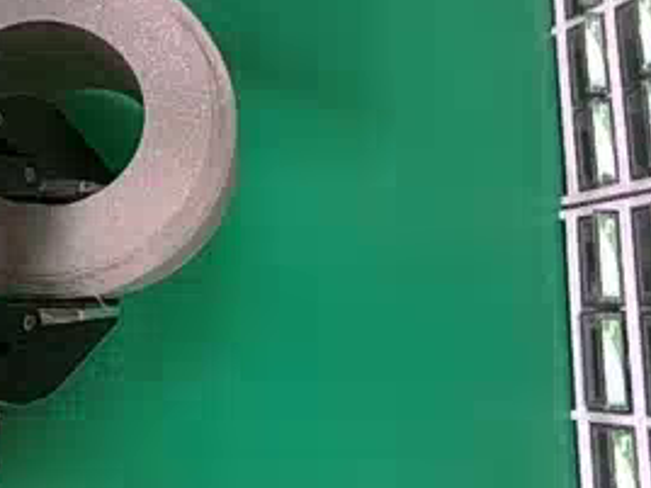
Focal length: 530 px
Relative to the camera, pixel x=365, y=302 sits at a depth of eleven inches.
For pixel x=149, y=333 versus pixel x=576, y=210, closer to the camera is pixel x=149, y=333.
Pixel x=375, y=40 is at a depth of thirteen inches.
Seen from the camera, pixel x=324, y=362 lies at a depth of eleven inches.
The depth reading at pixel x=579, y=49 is eighteen inches.
